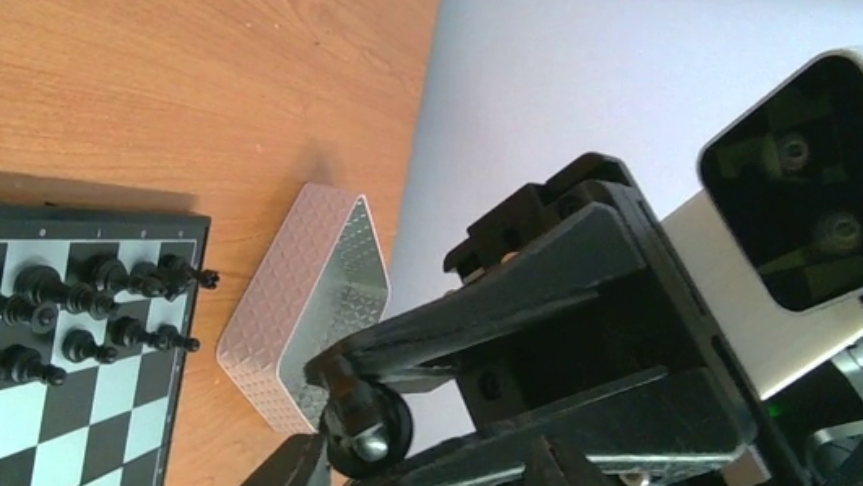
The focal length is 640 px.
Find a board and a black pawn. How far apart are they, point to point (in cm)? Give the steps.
Board: pixel (31, 478), depth ≈ 28.9 cm
Black pawn: pixel (78, 345), depth ≈ 29.3 cm
Offset in the image plane ≈ 6.4 cm
Depth offset = 29.3 - 28.9 = 0.4 cm
Distance = √(offset in the image plane² + depth offset²) = √(6.4² + 0.4²) = 6.4 cm
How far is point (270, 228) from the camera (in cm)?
49.1
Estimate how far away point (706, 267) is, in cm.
16.5
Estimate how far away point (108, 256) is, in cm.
30.9
